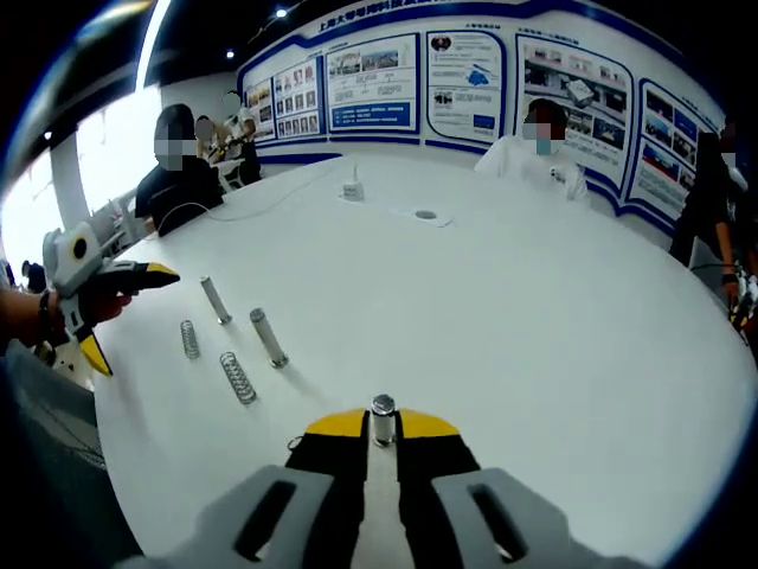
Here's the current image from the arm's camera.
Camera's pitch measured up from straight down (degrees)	52 degrees
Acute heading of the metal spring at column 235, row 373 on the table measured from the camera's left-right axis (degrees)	44 degrees
